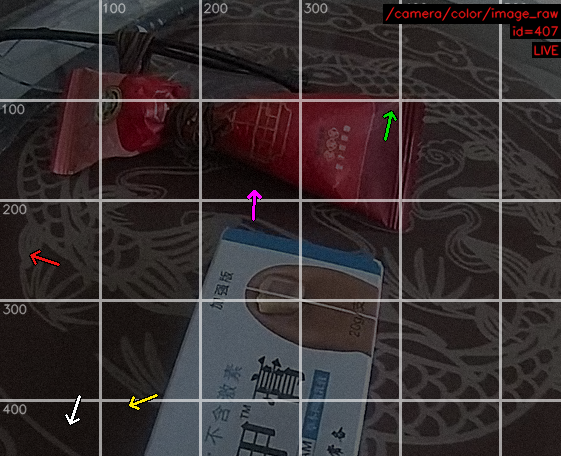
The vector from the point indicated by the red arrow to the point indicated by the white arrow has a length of 63 millimeters.
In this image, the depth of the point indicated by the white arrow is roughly 123 millimeters.
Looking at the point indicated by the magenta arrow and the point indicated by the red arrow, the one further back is the point indicated by the magenta arrow.
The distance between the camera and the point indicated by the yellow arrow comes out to 128 millimeters.
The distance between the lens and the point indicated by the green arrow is 180 millimeters.
